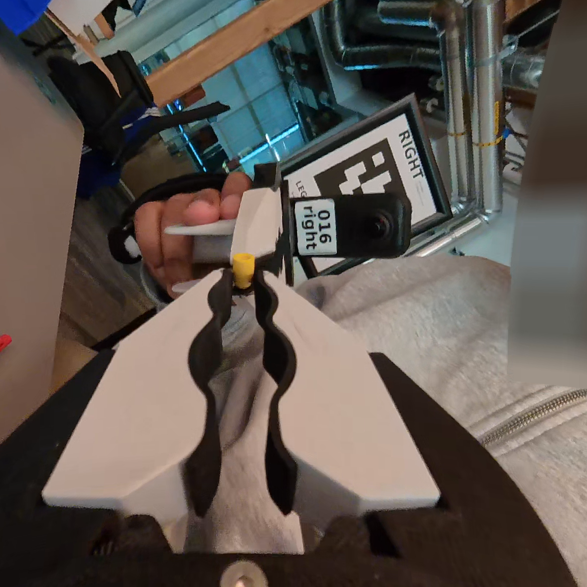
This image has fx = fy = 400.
Need to know the nearer one: the spot at x=411, y=152 or the spot at x=230, y=488. Reply in plain English. The spot at x=230, y=488 is closer to the camera.
Work out how far the spot at x=486, y=178 is from the camera's viewpoint. Use m. Roughly is fine. Reply in plain English. 2.99 m, roughly.
What's the camera depth reading for the spot at x=55, y=262 (m)? Roughly is fine. Reply in plain English. Maybe 0.25 m.
